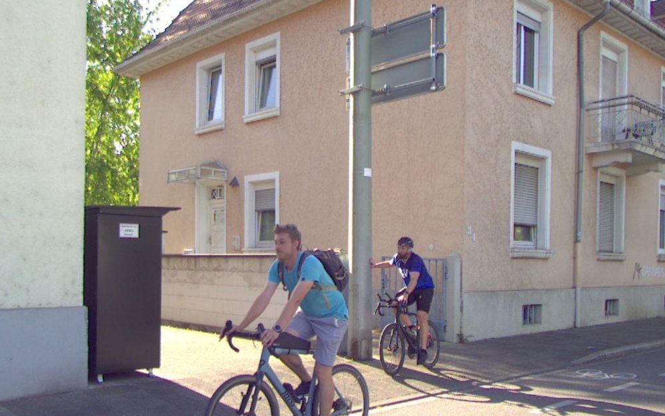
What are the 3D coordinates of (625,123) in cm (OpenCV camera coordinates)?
(747, -204, 1829)

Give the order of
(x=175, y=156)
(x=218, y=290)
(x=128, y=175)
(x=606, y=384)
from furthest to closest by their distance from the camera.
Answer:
1. (x=128, y=175)
2. (x=175, y=156)
3. (x=218, y=290)
4. (x=606, y=384)

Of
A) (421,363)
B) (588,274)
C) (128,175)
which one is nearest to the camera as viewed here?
(421,363)

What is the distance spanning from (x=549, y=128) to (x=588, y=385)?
24.5 feet

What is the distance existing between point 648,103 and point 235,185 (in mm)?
11455

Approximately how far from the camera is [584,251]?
15945 mm

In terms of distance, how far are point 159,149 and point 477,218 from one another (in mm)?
10791

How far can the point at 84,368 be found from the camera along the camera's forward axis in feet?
22.1

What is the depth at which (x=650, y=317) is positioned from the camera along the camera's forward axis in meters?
18.2

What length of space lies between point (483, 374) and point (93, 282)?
5.44 metres

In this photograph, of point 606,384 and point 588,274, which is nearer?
point 606,384

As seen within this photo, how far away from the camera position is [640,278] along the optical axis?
61.3 ft

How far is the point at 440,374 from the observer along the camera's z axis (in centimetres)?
896

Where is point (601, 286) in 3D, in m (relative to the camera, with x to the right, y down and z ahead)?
(6.42, 1.86, 16.75)

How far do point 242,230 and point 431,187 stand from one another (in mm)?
5750

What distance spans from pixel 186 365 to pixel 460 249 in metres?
6.24

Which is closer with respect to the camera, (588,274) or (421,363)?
(421,363)

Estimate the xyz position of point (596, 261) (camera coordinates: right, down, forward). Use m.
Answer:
(6.27, 1.27, 16.65)

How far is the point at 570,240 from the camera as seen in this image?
51.4 ft

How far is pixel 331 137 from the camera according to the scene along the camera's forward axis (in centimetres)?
1497

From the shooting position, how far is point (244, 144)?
17.0m

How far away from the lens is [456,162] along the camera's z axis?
1277 centimetres

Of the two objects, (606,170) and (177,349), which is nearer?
(177,349)
